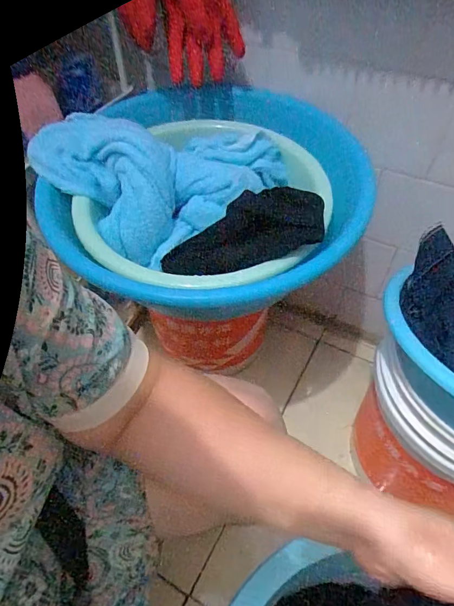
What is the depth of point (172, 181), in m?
0.539
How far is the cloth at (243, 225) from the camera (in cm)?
52.7
